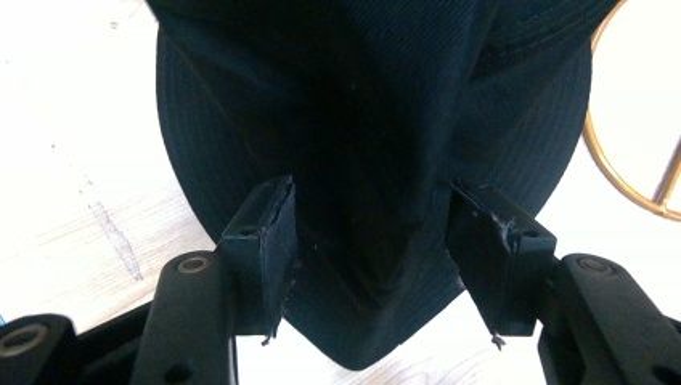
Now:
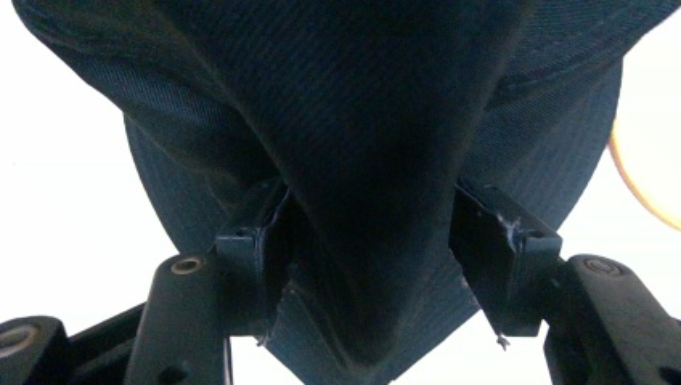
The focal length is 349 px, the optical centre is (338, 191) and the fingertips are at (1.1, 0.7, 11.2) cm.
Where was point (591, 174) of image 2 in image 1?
[570, 154]
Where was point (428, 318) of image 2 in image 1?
[418, 296]
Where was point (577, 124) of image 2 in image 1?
[556, 100]
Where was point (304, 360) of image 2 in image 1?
[319, 330]
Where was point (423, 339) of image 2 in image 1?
[414, 315]
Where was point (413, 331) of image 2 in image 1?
[405, 308]
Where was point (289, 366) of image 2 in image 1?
[308, 336]
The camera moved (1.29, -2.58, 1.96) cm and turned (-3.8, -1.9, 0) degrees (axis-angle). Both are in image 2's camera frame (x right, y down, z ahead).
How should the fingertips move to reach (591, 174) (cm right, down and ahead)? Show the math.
In image 1: (570, 154)
Lens distortion: small
Without the rotation = (570, 154) rotated by (3.8, 1.9, 0) degrees = (589, 129)
Shift in y = 129 - 174 = -45 px
Pixels from centre = 129 - 191 = -62 px
Depth = (focal length × move down - pixels from centre × move ahead) / shift = (349 × (-2.58) - (-62) × 1.96) / (-45) = (-900.42 - (-121.52)) / (-45) = -778.9 / (-45) = 17.3 cm
Right of the camera ≈ 12.7 cm
Down from the camera ≈ -0.9 cm
From the fingertips = (right, down, depth) - fingertips = (12.7, -0.9, 17.3) - (1.1, 0.7, 11.2) = (11.6, -1.6, 6.1) cm
Between the fingers? no
